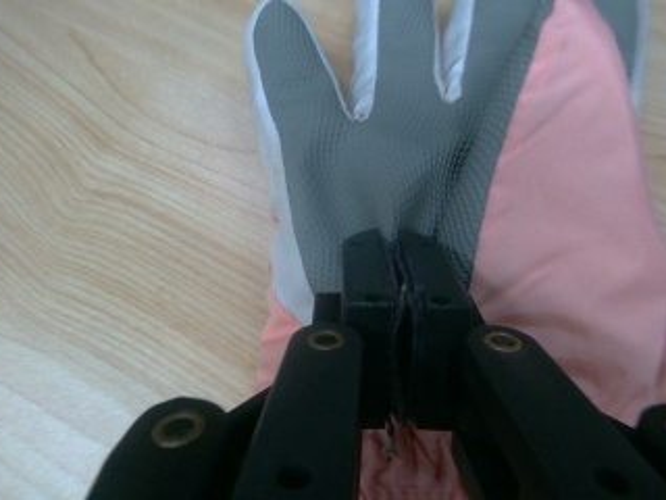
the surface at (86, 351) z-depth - 13.7 centimeters
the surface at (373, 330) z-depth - 7.8 centimeters
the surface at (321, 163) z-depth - 12.4 centimeters
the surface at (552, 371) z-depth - 6.3 centimeters
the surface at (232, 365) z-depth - 13.3 centimeters
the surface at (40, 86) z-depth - 16.8 centimeters
